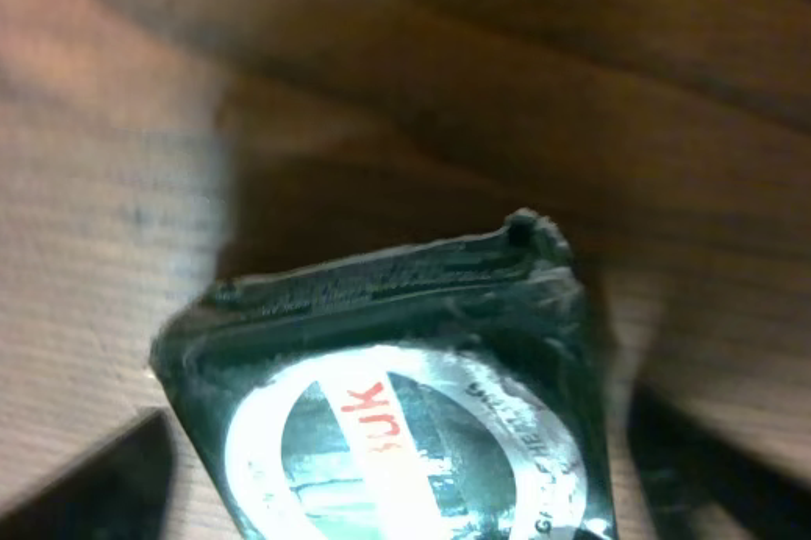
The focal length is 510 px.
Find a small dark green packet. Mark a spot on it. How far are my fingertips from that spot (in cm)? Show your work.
Where the fingertips would meet: pixel (385, 443), depth ≈ 9.5 cm
Small dark green packet: pixel (378, 378), depth ≈ 6.7 cm
Ahead = object depth − fingertip depth = 6.7 − 9.5 = -2.8 cm
Right of the fingertips ≈ -0.1 cm
Down from the fingertips ≈ -1.9 cm
Distance = √(ahead² + right² + down²) = √((-2.8)² + (-0.1)² + (-1.9)²) = 3.4 cm
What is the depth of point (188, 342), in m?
0.07
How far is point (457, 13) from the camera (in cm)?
7.0
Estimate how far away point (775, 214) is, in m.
0.08
